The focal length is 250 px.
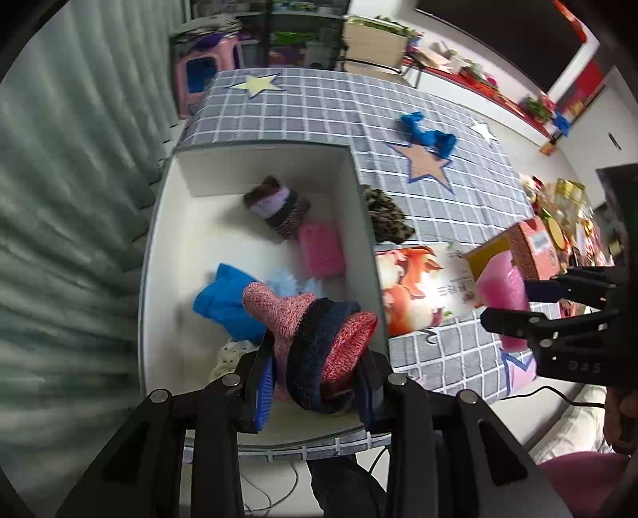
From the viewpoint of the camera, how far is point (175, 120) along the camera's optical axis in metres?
0.98

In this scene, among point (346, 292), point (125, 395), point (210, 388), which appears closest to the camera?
point (210, 388)

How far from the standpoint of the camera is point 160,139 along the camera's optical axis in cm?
85.6

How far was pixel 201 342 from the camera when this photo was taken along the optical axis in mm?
245

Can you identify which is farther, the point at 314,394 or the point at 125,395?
the point at 125,395

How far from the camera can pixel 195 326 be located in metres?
0.25

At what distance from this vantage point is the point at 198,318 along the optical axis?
9.95 inches

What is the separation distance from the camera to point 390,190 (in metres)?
0.35

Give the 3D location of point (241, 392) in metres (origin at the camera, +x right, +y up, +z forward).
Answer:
(-0.025, -0.042, 0.075)

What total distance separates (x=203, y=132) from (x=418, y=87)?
4.292ft

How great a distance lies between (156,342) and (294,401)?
0.16 meters

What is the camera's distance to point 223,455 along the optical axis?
0.154ft

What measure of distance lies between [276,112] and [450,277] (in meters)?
0.40

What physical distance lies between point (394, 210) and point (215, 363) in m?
0.28

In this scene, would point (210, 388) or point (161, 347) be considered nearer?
point (210, 388)

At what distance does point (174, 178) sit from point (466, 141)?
2.034 feet

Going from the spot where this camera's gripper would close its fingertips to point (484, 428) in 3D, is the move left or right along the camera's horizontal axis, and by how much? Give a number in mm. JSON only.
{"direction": "right", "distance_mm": 53}

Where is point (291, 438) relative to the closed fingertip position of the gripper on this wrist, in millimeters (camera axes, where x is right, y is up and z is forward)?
(-17, -94, 27)

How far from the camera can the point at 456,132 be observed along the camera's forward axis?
0.46m

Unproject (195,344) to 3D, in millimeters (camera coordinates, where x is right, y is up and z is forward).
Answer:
(-132, -80, 243)

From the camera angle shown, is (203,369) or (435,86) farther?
(435,86)

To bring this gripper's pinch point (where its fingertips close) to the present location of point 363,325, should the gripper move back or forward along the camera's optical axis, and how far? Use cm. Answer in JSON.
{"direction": "back", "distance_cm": 3.3}

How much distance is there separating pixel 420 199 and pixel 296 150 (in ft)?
0.73

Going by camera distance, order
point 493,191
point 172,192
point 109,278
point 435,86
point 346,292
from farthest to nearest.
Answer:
point 435,86 → point 109,278 → point 493,191 → point 346,292 → point 172,192

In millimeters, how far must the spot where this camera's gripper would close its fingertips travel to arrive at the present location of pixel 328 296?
157

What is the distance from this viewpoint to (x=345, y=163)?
260 millimetres

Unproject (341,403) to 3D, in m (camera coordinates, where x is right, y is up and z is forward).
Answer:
(0.012, -0.055, 0.092)
